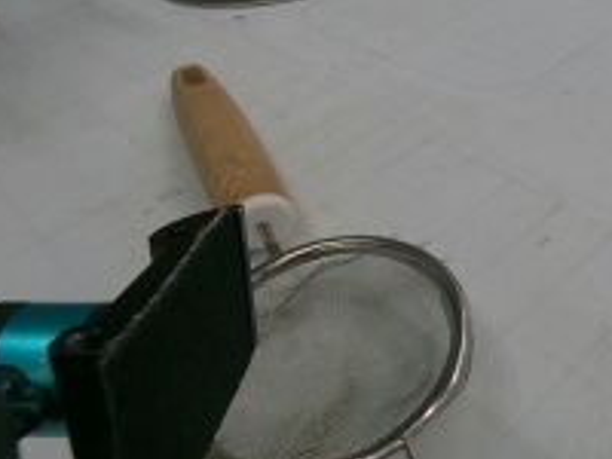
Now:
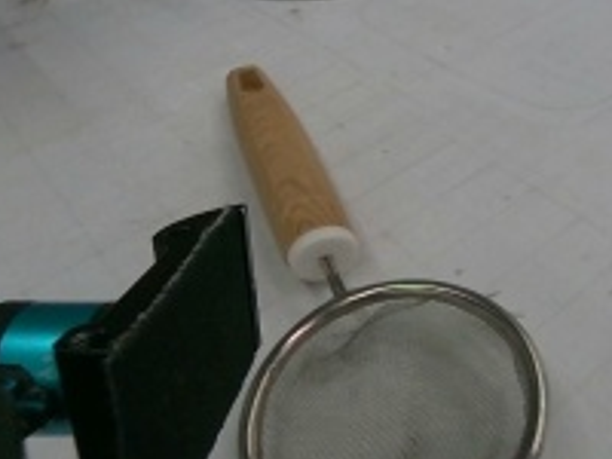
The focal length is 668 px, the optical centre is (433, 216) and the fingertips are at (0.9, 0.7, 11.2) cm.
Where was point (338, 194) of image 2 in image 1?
[279, 173]
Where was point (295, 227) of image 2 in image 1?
[231, 197]
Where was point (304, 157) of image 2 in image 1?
[244, 139]
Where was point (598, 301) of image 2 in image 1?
[527, 251]
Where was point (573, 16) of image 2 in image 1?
[507, 8]
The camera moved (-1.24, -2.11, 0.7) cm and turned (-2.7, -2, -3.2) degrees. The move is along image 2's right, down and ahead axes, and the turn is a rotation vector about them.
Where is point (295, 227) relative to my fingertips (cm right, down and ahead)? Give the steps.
Same point in image 1: (231, 197)
Lens distortion: small
Corrected for the turn = (231, 197) rotated by (2.7, 2, 3.2) degrees = (258, 155)
Shift in y = 155 - 227 = -72 px
Pixels from centre = 155 - 216 = -61 px
Depth = (focal length * move down - pixels from centre * move ahead) / shift = (668 * (-2.11) - (-61) * 0.7) / (-72) = (-1409.48 - (-42.7)) / (-72) = -1366.78 / (-72) = 19.0 cm
Right of the camera = (x - centre x) * depth / focal length = (295 - 433) * 19.0 / 668 = -3.9 cm
Down from the camera = (y - centre y) * depth / focal length = (227 - 216) * 19.0 / 668 = 0.3 cm
From the fingertips = (right, down, depth) - fingertips = (-3.9, 0.3, 19.0) - (0.9, 0.7, 11.2) = (-4.8, -0.4, 7.8) cm
Between the fingers? no
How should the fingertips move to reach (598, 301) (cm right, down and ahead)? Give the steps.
Same point in image 1: (527, 251)
Lens distortion: small
Corrected for the turn = (527, 251) rotated by (2.7, 2, 3.2) degrees = (550, 225)
Shift in y = 225 - 301 = -76 px
Pixels from centre = 225 - 216 = 9 px
Depth = (focal length * move down - pixels from centre * move ahead) / shift = (668 * (-2.11) - 9 * 0.7) / (-76) = (-1409.48 - 6.3) / (-76) = -1415.78 / (-76) = 18.6 cm
Right of the camera = (x - centre x) * depth / focal length = (598 - 433) * 18.6 / 668 = 4.6 cm
Down from the camera = (y - centre y) * depth / focal length = (301 - 216) * 18.6 / 668 = 2.4 cm
From the fingertips = (right, down, depth) - fingertips = (4.6, 2.4, 18.6) - (0.9, 0.7, 11.2) = (3.7, 1.7, 7.4) cm
Between the fingers? no
